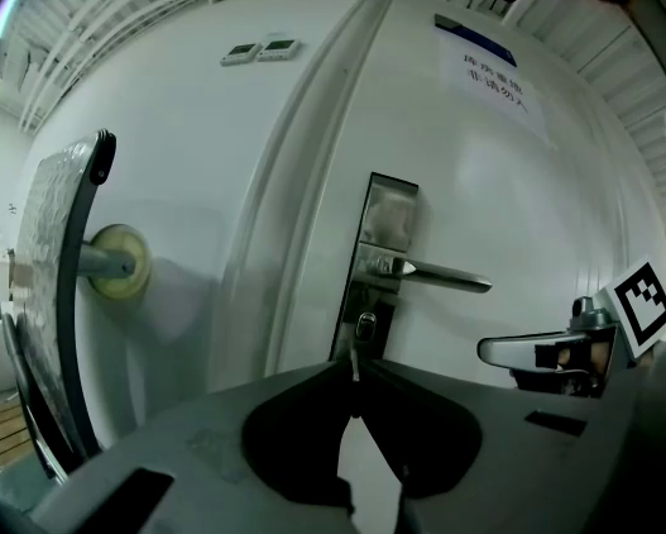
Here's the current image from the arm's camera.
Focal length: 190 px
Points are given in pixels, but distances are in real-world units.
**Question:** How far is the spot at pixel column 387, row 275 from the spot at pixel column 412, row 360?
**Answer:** 5.0 inches

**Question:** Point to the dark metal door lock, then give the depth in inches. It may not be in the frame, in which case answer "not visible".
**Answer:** column 364, row 323, 8.8 inches

